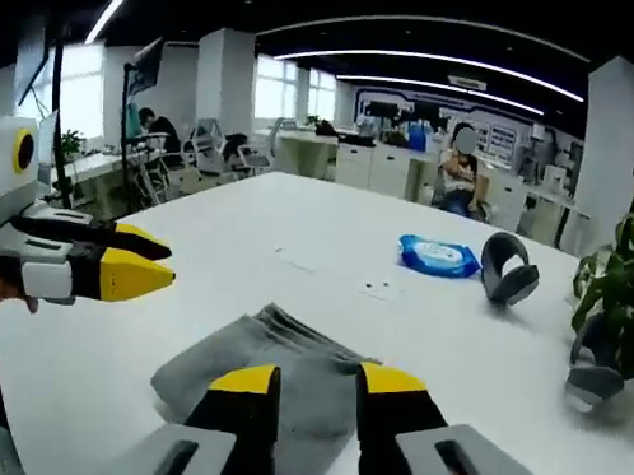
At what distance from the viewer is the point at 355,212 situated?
0.805 meters

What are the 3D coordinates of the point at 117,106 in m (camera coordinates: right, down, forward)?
(-3.203, -2.174, 3.094)

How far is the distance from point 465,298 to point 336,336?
26.8 cm

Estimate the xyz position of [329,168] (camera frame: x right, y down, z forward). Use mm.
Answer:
(206, -1151, 4411)

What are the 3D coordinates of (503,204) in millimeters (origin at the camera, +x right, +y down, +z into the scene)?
(1720, -319, 2044)

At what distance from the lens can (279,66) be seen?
5115 mm

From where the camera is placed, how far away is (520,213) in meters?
1.999

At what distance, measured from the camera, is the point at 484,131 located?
195.81 inches

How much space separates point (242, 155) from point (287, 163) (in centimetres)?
72.9

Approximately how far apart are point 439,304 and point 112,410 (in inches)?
19.82

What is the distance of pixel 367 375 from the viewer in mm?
94

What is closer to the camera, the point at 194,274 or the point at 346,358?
the point at 346,358

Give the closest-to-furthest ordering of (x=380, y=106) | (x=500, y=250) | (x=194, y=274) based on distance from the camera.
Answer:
(x=194, y=274)
(x=500, y=250)
(x=380, y=106)

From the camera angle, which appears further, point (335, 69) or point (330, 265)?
point (335, 69)

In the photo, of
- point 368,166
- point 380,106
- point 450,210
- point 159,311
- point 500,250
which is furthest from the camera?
point 380,106

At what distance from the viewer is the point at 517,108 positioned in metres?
4.506

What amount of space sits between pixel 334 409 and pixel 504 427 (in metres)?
0.219

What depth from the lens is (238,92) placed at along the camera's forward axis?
3987mm

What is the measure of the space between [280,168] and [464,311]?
3206 mm

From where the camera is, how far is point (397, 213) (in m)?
0.824

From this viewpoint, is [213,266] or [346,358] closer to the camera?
[346,358]

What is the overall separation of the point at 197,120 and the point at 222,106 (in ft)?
1.570

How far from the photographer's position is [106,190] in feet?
6.865
